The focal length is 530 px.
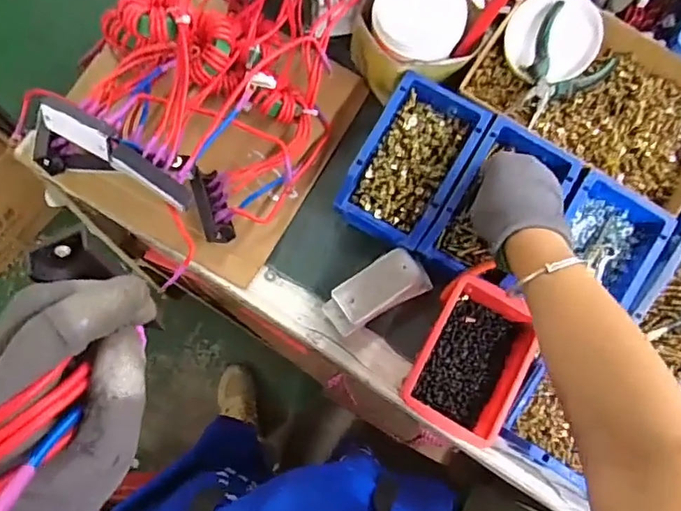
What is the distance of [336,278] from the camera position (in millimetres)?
584

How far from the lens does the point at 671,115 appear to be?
638 millimetres

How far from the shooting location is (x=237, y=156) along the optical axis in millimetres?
609

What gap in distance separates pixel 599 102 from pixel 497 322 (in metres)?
0.287

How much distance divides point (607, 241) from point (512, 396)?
0.200 metres

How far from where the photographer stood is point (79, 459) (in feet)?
0.699

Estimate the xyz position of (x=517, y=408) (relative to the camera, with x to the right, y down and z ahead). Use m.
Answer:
(0.173, 0.151, 0.529)

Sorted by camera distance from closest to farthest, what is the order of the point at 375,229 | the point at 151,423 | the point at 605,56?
the point at 375,229 < the point at 605,56 < the point at 151,423

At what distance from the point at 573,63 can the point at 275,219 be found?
377 mm

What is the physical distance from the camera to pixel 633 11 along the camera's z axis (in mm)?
680

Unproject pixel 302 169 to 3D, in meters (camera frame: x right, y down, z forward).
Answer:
(-0.043, -0.093, 0.589)

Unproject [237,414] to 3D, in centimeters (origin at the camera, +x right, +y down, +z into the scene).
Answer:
(-24.2, 37.3, 121.9)

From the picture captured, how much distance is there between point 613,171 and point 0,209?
1192 millimetres

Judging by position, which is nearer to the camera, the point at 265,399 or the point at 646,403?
the point at 646,403

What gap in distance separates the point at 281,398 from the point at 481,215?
89.8cm

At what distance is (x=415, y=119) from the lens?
591 millimetres

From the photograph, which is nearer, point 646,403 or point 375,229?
point 646,403

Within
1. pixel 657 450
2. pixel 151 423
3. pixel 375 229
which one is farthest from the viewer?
pixel 151 423

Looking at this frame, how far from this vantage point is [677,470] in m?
0.277

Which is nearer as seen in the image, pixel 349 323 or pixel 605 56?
pixel 349 323

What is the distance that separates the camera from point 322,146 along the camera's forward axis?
2.035 feet

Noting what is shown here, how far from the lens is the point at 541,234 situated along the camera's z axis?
0.433 metres

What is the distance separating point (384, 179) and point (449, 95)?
0.114 metres
